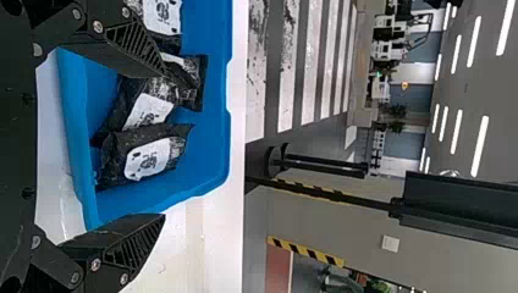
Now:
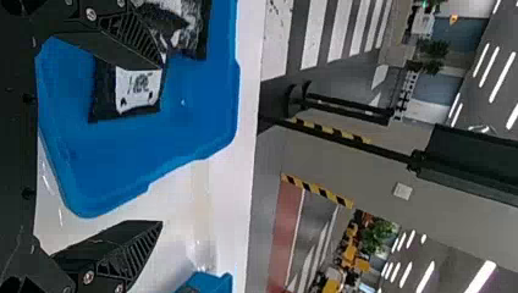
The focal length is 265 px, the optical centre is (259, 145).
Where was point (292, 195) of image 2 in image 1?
[280, 260]
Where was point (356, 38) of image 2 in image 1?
[324, 104]
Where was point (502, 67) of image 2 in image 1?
[454, 123]
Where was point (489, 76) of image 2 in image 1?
[445, 131]
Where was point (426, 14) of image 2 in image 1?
[381, 82]
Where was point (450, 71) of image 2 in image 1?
[412, 129]
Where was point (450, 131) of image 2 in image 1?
[421, 177]
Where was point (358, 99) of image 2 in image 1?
[334, 157]
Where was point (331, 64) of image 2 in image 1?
[305, 126]
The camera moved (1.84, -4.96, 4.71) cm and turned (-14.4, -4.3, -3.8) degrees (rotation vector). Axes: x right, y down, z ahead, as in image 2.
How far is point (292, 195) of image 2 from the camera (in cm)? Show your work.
Match in image 1: (280, 260)
Lens distortion: small
Corrected for the turn = (280, 260) rotated by (14.4, 4.3, 3.8) degrees = (293, 189)
Parallax in y = 189 - 195 = -6 px, too small to triangulate
Estimated depth ≈ 356.6 cm
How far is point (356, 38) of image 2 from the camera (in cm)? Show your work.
Match in image 1: (324, 104)
Lens distortion: small
Corrected for the turn = (324, 104) rotated by (14.4, 4.3, 3.8) degrees = (357, 35)
Parallax in y = 35 - 38 = -3 px, too small to triangulate
Estimated depth ≈ 387.5 cm
